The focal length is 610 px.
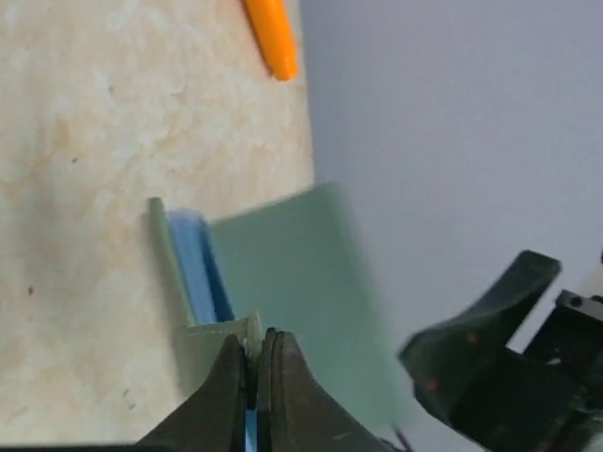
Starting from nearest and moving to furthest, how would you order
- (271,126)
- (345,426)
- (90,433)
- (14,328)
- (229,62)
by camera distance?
1. (345,426)
2. (14,328)
3. (90,433)
4. (229,62)
5. (271,126)

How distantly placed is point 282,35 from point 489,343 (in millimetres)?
396

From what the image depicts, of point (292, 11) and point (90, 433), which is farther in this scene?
point (292, 11)

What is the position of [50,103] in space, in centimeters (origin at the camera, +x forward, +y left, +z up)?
(33.2, 14.0, 6.8)

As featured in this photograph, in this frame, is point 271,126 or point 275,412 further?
point 271,126

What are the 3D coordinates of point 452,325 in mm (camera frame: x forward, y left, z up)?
(263, -65, -43)

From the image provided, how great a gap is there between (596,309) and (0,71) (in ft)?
1.049

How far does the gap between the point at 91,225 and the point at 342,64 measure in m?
0.484

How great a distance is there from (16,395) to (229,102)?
12.73 inches

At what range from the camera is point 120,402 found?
0.374 m

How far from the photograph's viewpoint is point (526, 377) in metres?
0.289

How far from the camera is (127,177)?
15.56 inches

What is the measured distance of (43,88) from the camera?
0.328 metres

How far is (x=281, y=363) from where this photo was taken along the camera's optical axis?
12.5cm

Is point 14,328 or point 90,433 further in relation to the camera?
point 90,433

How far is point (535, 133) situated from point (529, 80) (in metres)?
0.059

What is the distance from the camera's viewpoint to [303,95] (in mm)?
721

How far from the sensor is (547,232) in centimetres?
71.6

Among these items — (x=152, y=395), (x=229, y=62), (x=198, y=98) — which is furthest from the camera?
(x=229, y=62)

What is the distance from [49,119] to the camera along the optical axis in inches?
13.00

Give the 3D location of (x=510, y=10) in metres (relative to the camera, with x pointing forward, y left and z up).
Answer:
(0.691, -0.227, 0.235)

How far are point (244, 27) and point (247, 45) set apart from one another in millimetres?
16

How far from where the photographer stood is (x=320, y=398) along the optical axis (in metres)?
0.106
